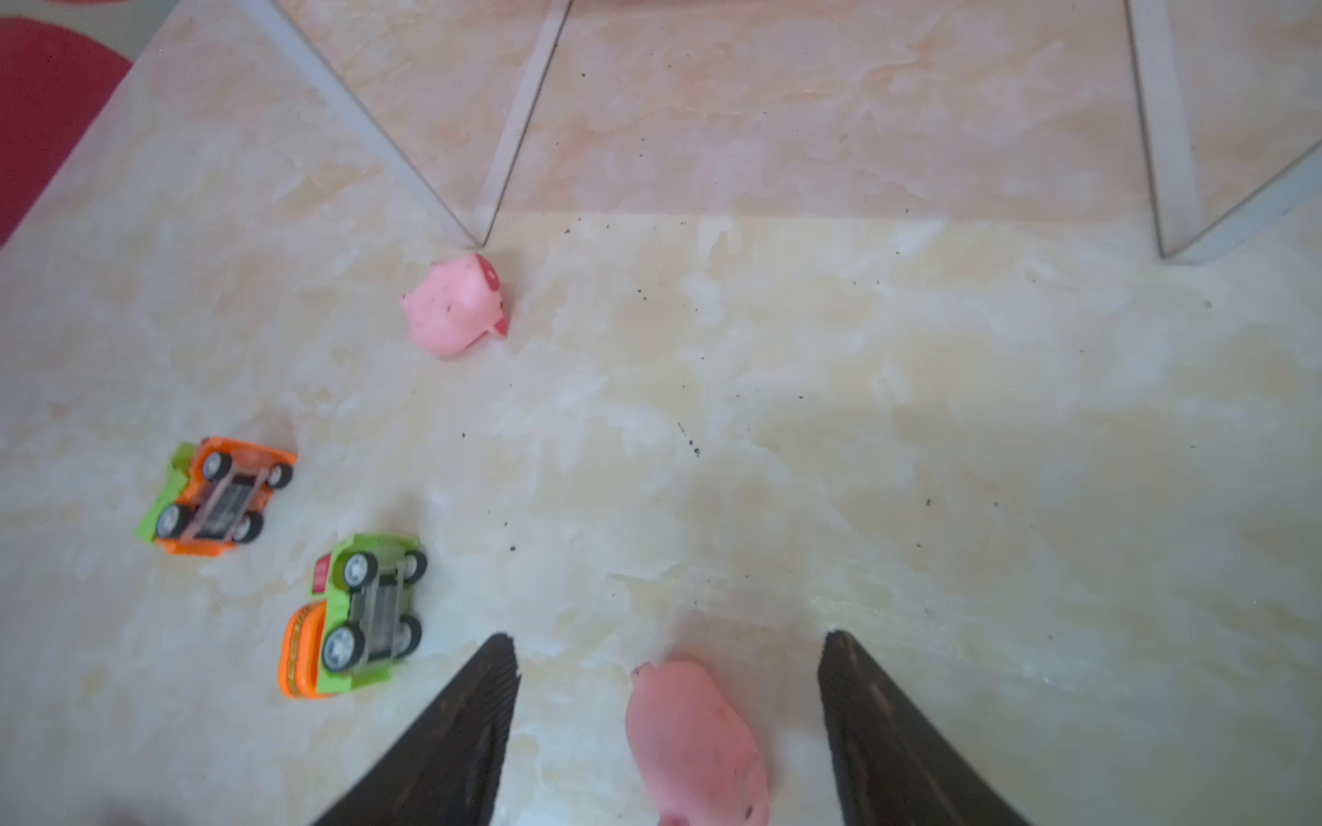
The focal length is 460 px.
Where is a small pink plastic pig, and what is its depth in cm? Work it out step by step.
Pixel: (690, 741)
Edge pixels: (639, 768), (748, 729)
Size in the image = √((748 − 639)² + (768 − 729)²) = 116 px
True size ≈ 3.2 cm
Distance from the camera = focal length × true size ÷ size in the image = 460 × 3.2 ÷ 116 = 12.7 cm
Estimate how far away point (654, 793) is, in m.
0.125
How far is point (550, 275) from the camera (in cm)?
21.5
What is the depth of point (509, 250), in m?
0.225
